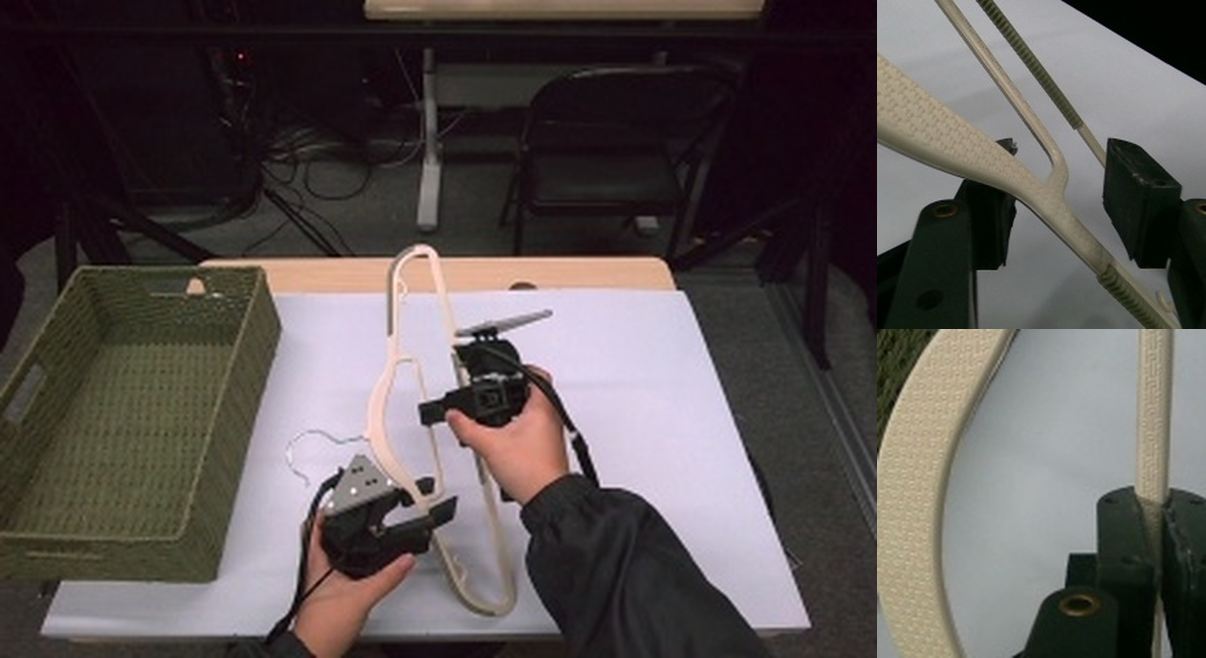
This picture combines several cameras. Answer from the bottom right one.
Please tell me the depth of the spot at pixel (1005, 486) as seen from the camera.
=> 31.3 cm or so.
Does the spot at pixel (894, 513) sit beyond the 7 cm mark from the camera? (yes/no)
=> yes
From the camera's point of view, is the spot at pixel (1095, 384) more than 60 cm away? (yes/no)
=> no
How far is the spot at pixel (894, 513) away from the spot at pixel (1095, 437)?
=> It comes to 20.2 cm.
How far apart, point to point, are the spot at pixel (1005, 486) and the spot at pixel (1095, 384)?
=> ~8.5 cm
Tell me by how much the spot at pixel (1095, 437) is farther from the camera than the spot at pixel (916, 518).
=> About 19.1 cm further away.
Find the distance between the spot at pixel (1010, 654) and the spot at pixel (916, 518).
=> approx 20.2 cm
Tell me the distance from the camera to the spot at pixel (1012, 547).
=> It's roughly 29.5 cm from the lens.
